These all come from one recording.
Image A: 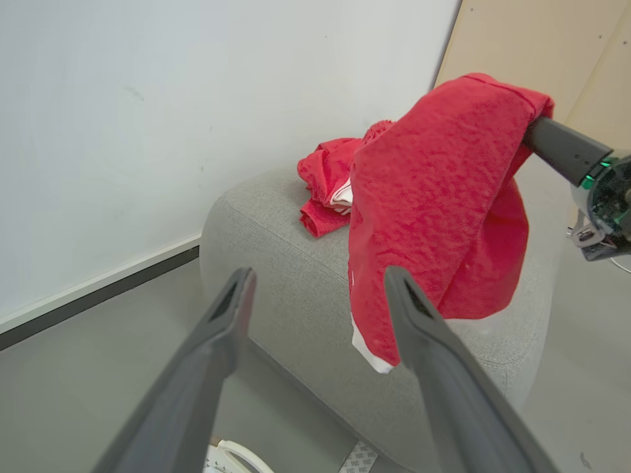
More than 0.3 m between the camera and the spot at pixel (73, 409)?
Yes

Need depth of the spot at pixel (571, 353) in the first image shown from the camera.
Approx. 0.846 m

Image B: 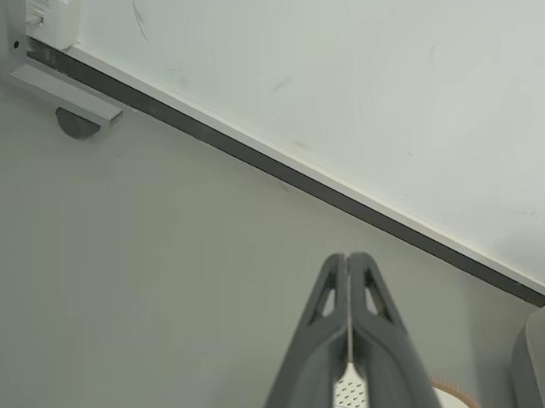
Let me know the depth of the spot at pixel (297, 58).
Approx. 0.703 m

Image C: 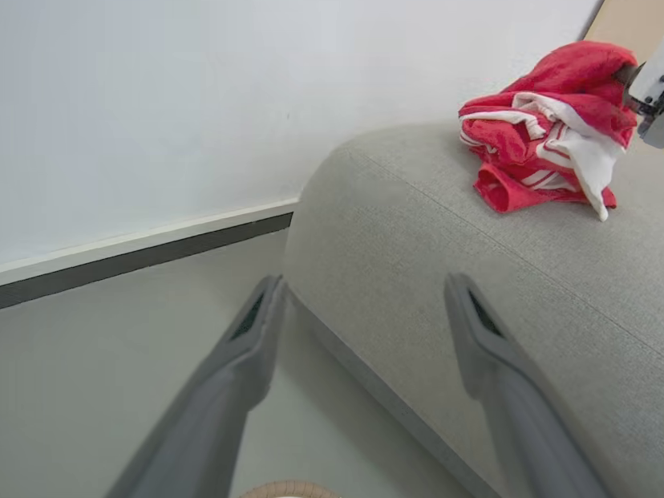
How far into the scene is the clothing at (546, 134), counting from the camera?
Approx. 0.387 m

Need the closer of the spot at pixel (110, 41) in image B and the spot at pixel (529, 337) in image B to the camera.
The spot at pixel (529, 337) in image B

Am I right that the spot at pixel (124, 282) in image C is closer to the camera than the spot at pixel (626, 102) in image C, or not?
No

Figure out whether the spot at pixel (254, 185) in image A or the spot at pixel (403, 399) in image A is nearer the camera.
The spot at pixel (403, 399) in image A

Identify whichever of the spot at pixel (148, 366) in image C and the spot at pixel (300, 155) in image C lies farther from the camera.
The spot at pixel (300, 155) in image C

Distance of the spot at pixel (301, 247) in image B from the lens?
Approx. 0.744 m

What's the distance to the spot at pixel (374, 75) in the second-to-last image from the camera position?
Approx. 0.680 m

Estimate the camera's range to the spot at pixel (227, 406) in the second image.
Approx. 0.494 m

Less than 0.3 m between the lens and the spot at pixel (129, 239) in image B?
No

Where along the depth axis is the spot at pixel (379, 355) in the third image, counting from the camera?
Approx. 0.459 m

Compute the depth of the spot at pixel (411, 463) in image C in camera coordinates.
Approx. 0.505 m

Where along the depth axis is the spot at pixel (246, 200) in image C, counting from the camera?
Approx. 0.740 m

